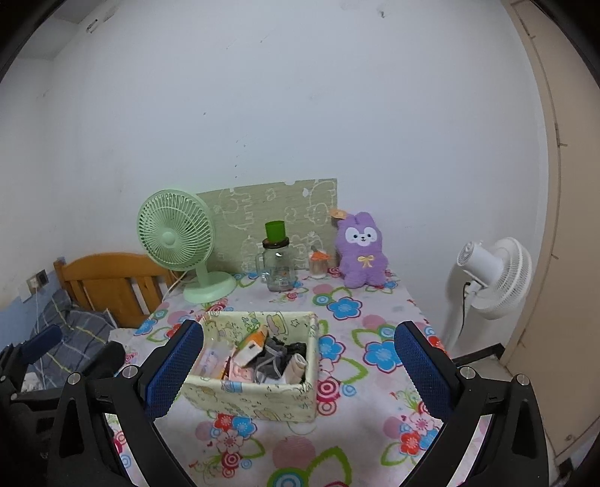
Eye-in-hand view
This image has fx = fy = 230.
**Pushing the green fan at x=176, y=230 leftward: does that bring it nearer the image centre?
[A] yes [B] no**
B

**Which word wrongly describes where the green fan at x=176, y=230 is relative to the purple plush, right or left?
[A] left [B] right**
B

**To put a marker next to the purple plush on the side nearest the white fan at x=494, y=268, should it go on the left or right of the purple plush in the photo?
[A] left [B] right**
B

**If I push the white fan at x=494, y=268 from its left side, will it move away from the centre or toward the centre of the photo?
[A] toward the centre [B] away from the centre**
B

